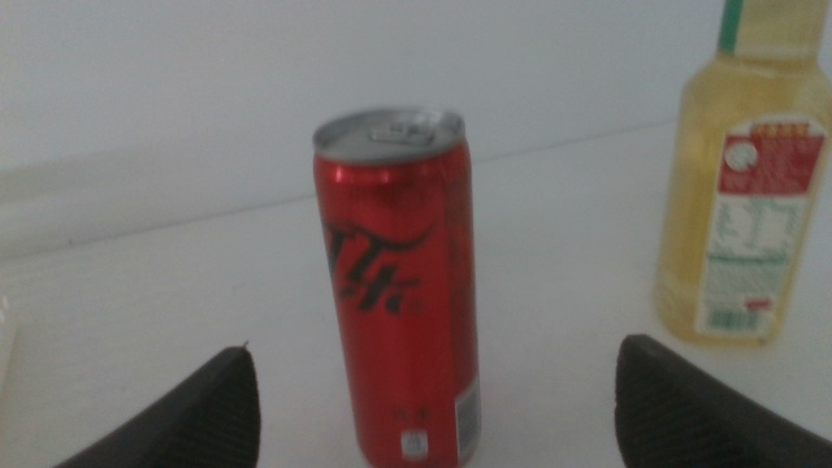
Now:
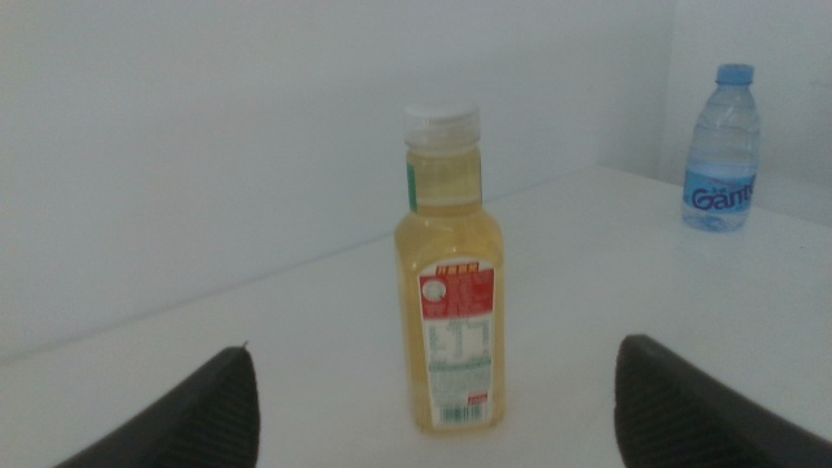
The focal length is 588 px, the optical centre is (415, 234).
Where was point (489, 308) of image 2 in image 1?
[804, 189]
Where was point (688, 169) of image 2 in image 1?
out of view
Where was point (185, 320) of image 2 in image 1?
hidden
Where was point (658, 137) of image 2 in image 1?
out of view
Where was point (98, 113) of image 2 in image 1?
out of view
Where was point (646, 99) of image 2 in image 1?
out of view
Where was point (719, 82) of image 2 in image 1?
out of view
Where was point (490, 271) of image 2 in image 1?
[820, 138]
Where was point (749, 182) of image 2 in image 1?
out of view
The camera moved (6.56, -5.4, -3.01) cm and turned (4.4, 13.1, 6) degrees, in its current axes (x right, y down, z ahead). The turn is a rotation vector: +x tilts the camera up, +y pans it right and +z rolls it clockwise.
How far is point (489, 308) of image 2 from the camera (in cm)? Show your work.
Same point in image 1: (804, 189)
Lens distortion: small
With the camera's turn undone = (804, 189) rotated by (-4.4, -13.1, -6) degrees = (629, 208)
Parallax in x = 629 - 489 = 140 px
Pixels from centre = 629 - 415 = 214 px
Depth = (focal length * move right - pixels from centre * move ahead) / parallax = (588 * 6.56 - 214 * (-3.01)) / 140 = (3857.28 - (-644.14)) / 140 = 4501.42 / 140 = 32.2 cm
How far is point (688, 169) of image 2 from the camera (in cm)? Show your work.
Same point in image 1: out of view, so can't triangulate
Estimated depth: about 59.7 cm
